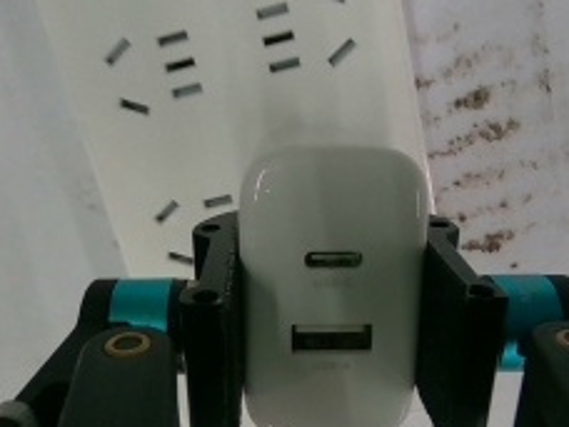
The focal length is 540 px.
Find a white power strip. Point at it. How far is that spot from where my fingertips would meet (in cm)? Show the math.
Where the fingertips would meet: pixel (308, 298), depth ≈ 11.2 cm
White power strip: pixel (233, 56), depth ≈ 13.2 cm
Ahead = object depth - fingertip depth = 13.2 - 11.2 = 2.0 cm
Right of the fingertips ≈ -1.7 cm
Down from the fingertips ≈ -5.8 cm
Total distance = √(ahead² + right² + down²) = √(2.0² + (-1.7)² + (-5.8)²) = 6.4 cm
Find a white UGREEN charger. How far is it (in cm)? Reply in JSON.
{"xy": [335, 201], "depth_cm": 9.4}
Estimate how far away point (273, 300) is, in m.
0.098
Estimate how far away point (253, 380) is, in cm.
10.3
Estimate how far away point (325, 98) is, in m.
0.134
